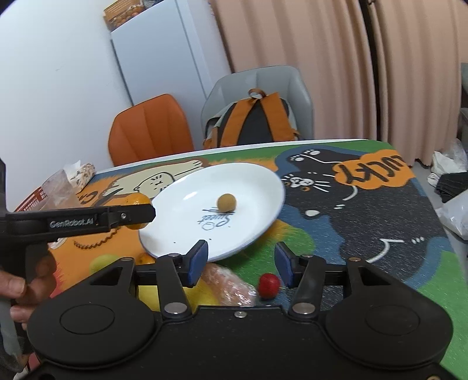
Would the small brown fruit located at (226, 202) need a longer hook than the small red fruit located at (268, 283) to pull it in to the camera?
yes
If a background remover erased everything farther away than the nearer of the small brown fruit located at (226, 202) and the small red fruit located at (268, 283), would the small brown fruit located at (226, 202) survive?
no
